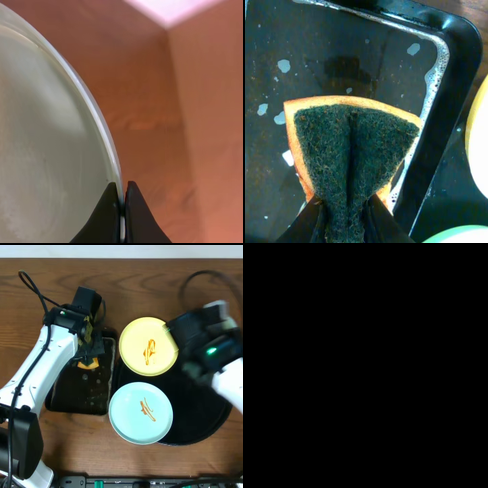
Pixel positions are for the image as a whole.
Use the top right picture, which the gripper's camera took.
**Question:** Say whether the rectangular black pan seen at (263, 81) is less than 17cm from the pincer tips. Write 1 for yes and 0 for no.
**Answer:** 1

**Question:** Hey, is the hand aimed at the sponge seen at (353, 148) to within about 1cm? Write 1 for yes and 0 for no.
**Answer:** 0

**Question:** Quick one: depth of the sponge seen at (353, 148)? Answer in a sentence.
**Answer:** The camera is 8.8cm from the sponge seen at (353, 148).

